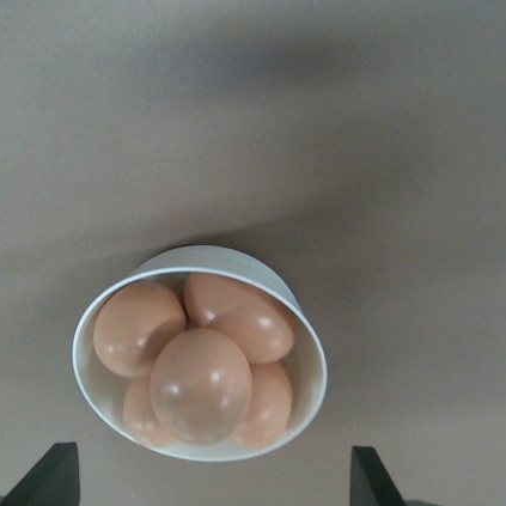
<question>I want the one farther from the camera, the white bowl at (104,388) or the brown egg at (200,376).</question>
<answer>white bowl</answer>
